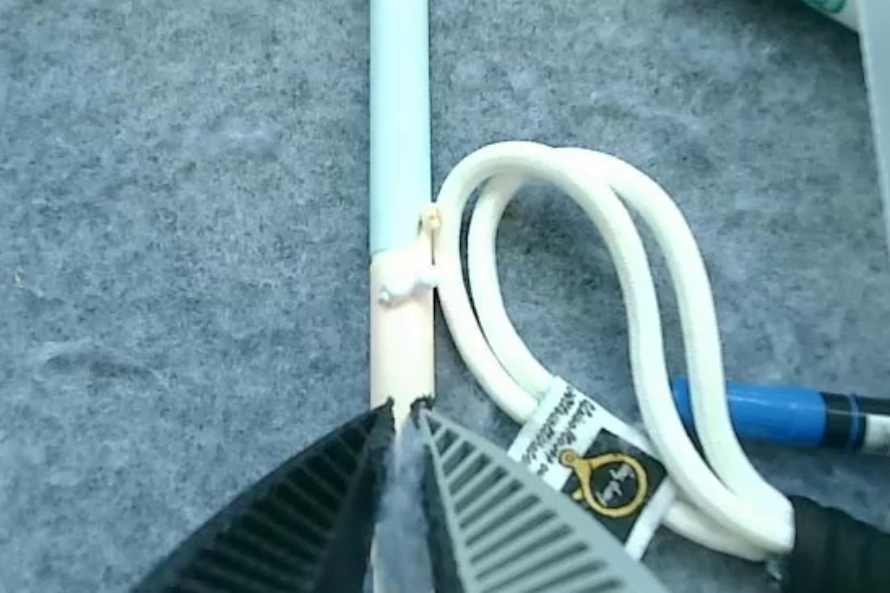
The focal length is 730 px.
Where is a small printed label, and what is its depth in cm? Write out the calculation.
Location: (588, 455)
Edge pixels: (534, 411), (662, 515)
Size in pixels = sqrt((662 - 534)^2 + (515 - 411)^2) = 165 px
Real size: about 2.8 cm
Distance from the camera = focal length * real size / size in pixels = 730 * 2.8 / 165 = 12.4 cm
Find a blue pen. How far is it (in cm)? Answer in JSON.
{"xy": [798, 418], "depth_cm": 12.5}
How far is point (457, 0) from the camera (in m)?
0.154
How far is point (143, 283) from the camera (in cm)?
15.3
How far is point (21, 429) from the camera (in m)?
0.151
